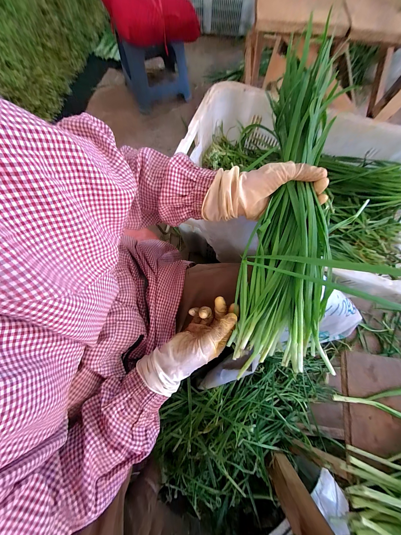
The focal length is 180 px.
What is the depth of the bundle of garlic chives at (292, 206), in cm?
23.6
